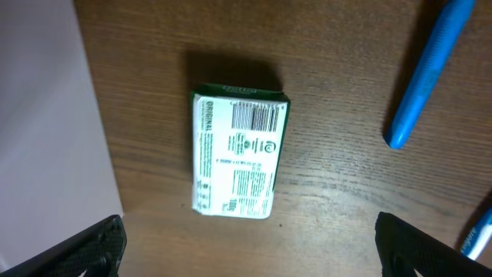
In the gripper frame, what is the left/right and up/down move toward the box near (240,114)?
Left by 0.2 cm, up by 2.5 cm

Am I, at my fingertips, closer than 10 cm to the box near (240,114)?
Yes

